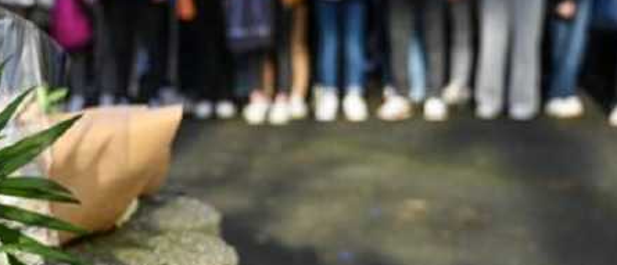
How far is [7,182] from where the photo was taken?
276cm

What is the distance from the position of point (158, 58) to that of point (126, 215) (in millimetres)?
7313

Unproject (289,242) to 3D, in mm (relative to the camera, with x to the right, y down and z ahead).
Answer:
(-87, 489, 7358)

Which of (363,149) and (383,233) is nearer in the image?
(383,233)

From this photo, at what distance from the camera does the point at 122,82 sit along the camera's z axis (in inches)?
444

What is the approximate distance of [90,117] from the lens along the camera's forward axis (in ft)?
12.6

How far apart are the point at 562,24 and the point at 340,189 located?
2994mm

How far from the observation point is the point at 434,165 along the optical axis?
30.3 feet

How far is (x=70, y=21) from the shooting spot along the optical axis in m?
11.2

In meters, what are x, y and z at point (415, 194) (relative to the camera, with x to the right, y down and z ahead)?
(0.54, 0.32, 8.40)

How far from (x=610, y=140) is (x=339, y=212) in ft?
8.64

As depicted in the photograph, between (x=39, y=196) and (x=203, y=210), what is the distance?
4.94ft

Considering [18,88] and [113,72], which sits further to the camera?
[113,72]

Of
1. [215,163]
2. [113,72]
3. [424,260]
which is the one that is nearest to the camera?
[424,260]

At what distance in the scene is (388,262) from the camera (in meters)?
6.96

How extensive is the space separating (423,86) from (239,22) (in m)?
1.41

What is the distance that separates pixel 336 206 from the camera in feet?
26.7

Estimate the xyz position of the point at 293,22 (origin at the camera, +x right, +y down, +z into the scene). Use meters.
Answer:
(-0.10, -0.74, 11.14)

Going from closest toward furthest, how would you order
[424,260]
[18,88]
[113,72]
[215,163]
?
[18,88]
[424,260]
[215,163]
[113,72]

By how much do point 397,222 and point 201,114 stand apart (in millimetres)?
3787

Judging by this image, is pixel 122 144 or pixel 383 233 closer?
pixel 122 144

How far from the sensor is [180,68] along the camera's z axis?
11.5 m

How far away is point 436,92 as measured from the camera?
1120 cm
